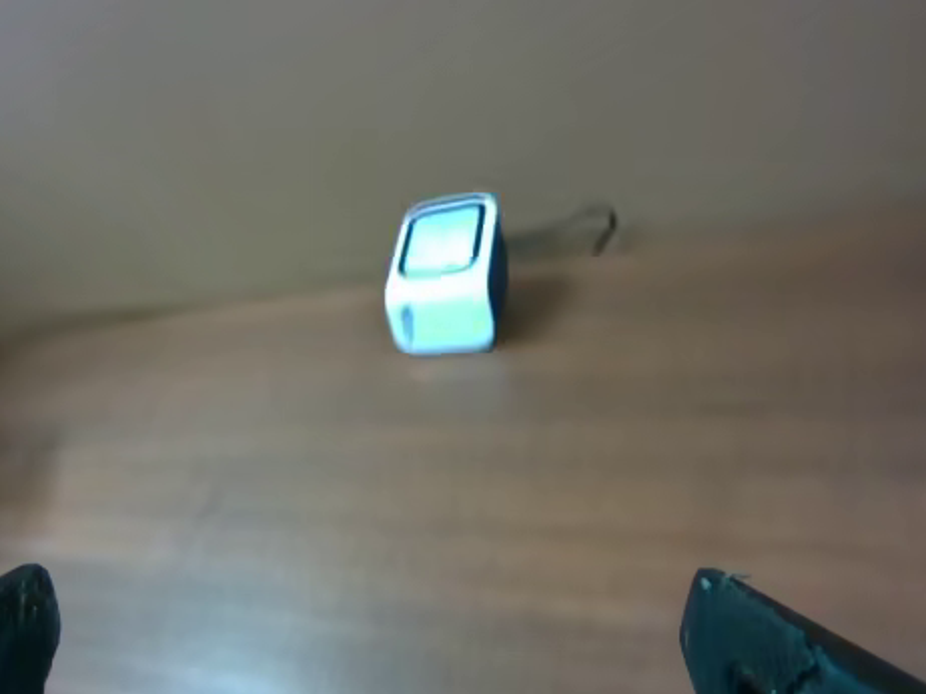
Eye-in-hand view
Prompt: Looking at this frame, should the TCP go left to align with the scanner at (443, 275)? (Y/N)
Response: N.

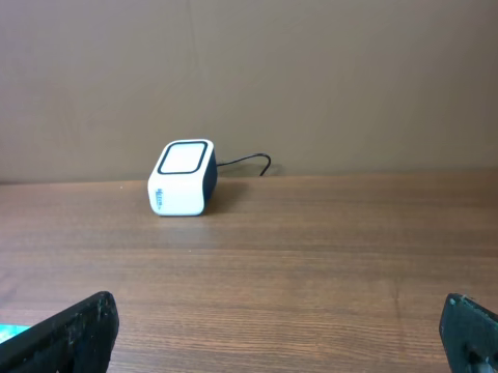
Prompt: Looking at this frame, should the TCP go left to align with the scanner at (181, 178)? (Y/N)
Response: Y.

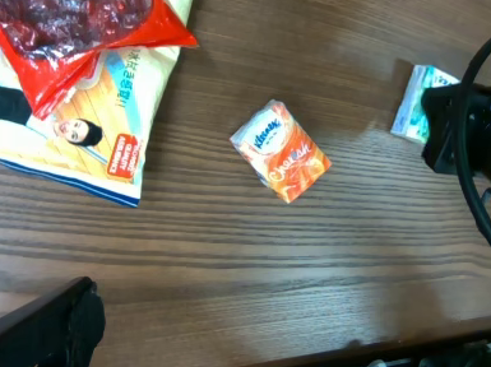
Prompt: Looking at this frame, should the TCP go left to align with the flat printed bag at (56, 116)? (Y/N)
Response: Y.

